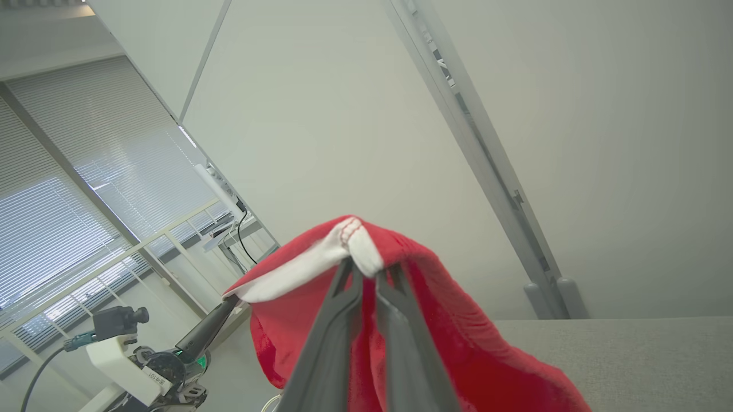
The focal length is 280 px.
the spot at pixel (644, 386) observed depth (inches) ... 12
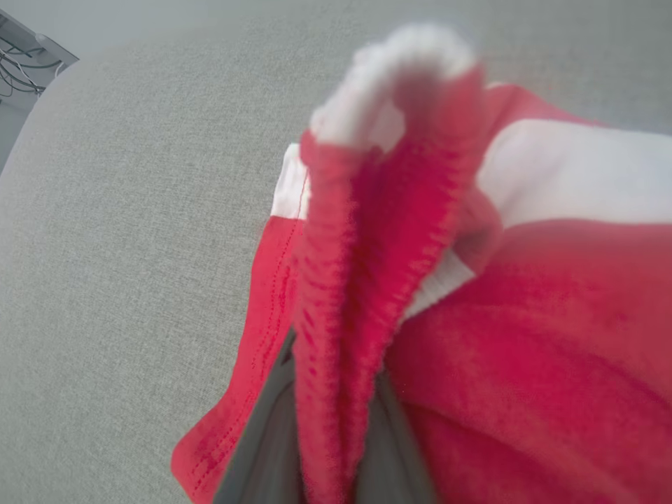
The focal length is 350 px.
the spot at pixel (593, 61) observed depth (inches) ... 5
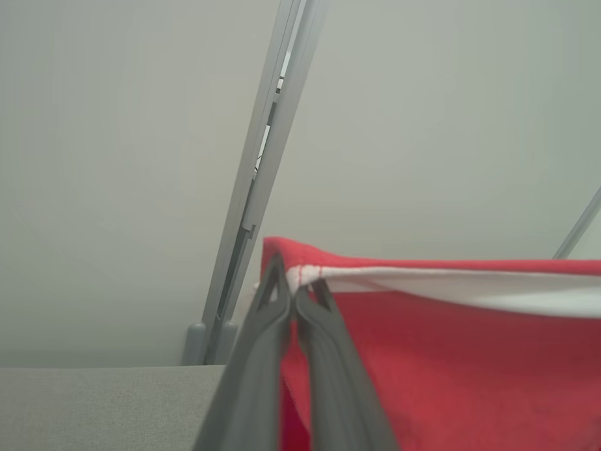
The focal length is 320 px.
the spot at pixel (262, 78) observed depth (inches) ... 20
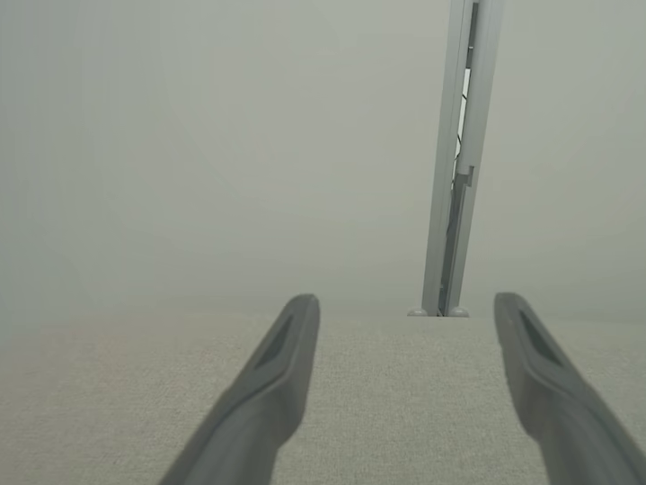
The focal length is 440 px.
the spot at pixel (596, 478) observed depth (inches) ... 2
